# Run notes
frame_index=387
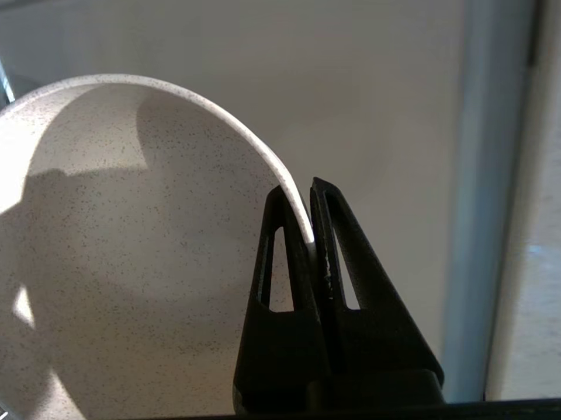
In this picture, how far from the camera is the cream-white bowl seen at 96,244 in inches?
6.8 in
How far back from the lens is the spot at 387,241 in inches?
9.4 in
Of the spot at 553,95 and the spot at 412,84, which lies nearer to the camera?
the spot at 553,95
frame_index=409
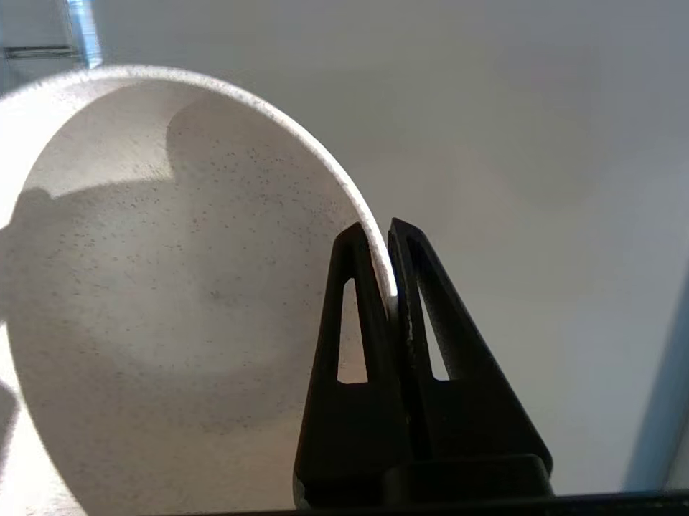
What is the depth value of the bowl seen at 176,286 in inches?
6.8 in
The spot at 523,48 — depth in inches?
6.7 in
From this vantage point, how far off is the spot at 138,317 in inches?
6.8 in
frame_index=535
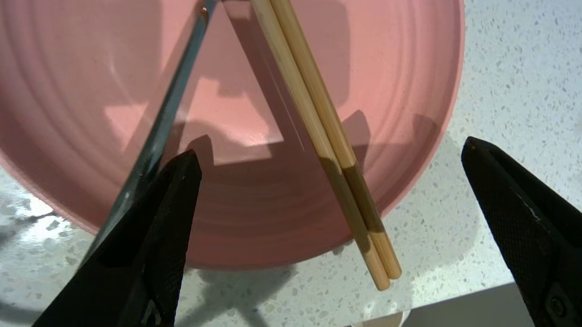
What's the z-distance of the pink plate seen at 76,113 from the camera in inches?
5.3 in
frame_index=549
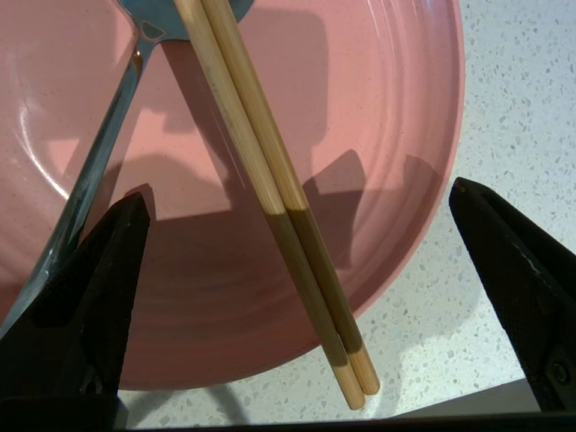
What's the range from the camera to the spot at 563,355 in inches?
3.3 in
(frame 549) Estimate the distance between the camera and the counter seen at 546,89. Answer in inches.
8.7 in
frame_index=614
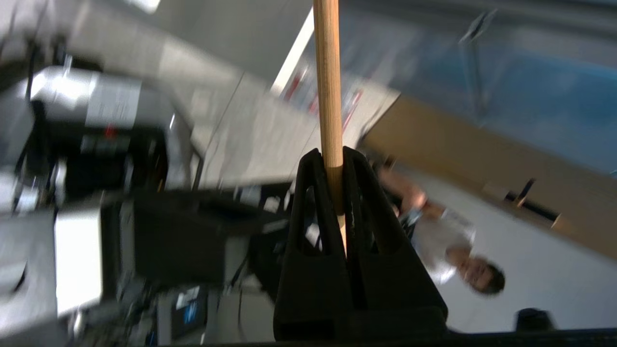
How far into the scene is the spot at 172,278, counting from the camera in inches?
16.1 in
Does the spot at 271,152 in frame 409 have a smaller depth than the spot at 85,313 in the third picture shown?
no
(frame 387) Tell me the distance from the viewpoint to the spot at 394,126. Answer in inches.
8.1 in
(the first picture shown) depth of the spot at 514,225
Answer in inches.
7.7 in
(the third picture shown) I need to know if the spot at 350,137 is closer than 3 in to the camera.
no
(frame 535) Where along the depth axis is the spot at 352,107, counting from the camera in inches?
6.8 in
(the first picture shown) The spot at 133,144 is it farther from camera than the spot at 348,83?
no
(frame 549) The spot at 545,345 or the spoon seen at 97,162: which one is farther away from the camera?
the spoon seen at 97,162
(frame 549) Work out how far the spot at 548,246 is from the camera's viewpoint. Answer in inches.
3.8 in
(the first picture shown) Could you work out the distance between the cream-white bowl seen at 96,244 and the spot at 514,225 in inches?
8.1 in
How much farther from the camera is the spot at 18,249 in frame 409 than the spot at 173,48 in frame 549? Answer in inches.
0.9 in
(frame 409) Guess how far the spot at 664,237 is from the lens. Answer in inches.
7.2 in
